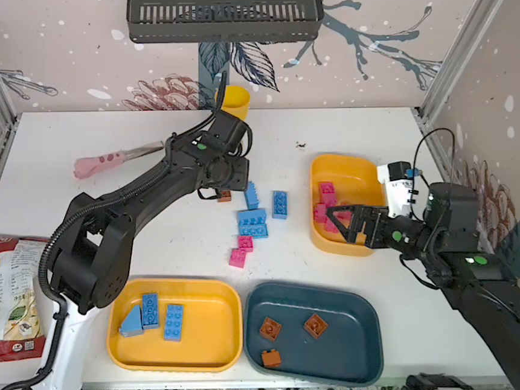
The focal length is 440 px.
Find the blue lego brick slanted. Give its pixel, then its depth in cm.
(132, 325), 83.8 cm
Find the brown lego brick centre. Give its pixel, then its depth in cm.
(315, 325), 84.5 cm
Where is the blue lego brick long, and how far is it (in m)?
(150, 317), 0.852 m
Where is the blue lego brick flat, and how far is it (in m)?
(174, 317), 0.861 m
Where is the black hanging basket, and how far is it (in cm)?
(187, 13), 109.4 cm
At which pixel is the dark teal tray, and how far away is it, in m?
(350, 350), 0.819 m
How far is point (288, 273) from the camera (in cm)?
93.8
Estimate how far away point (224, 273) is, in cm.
94.2
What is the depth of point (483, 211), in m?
1.05
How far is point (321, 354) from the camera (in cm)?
81.5
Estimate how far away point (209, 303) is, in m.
0.89
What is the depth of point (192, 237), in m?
0.99
